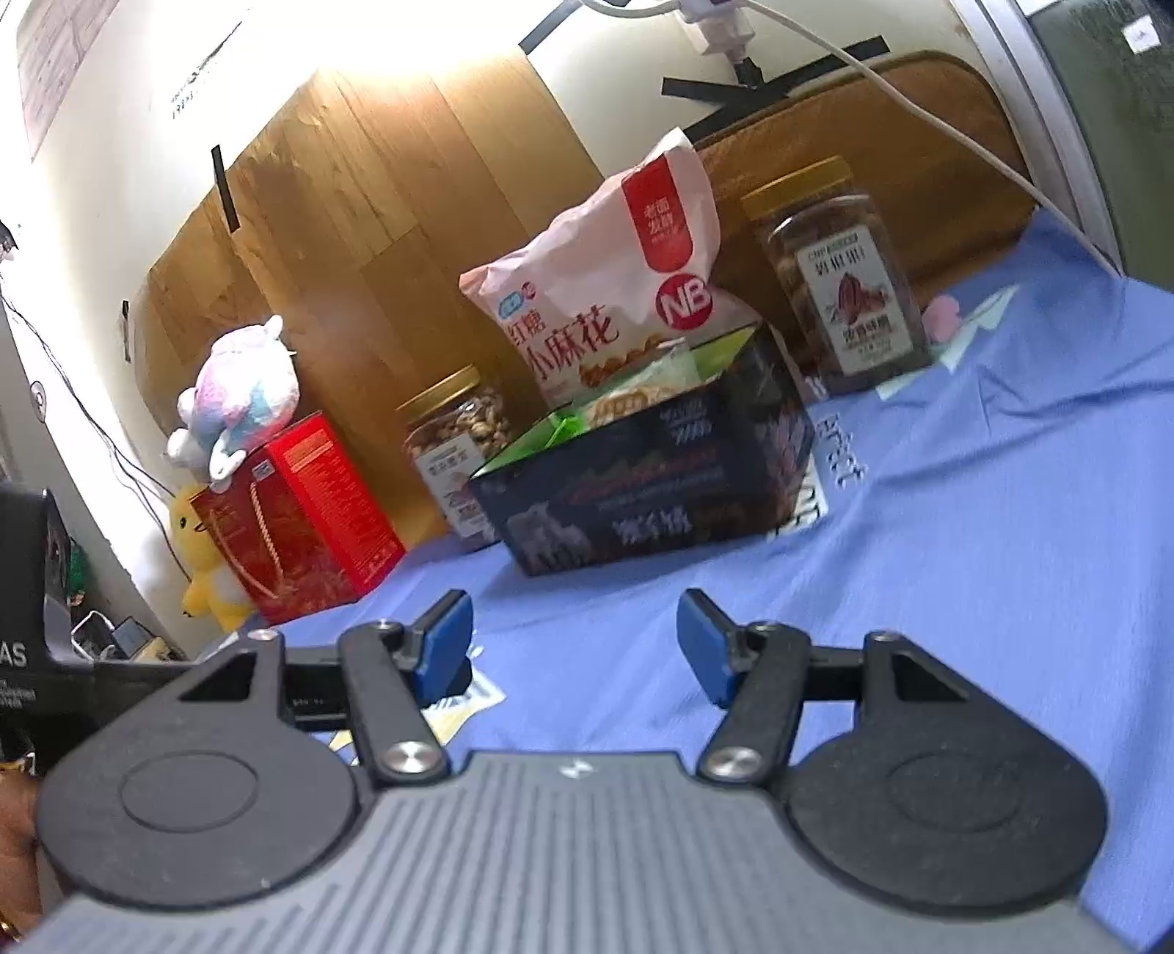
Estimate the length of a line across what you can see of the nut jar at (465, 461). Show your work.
Real size ~ 9.4 cm
Opposite edges: (426, 484), (513, 434)
Size in pixels = sqrt((513 - 426)**2 + (484 - 434)**2) = 100 px
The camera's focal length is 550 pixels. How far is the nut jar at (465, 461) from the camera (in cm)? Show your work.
Depth = focal length * real size / size in pixels = 550 * 9.4 / 100 = 51.7 cm
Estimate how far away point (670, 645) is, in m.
0.23
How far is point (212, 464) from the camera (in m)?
0.47
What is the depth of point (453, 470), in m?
0.49
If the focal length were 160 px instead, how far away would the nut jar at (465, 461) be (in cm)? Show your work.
Depth = focal length * real size / size in pixels = 160 * 9.4 / 100 = 15.0 cm
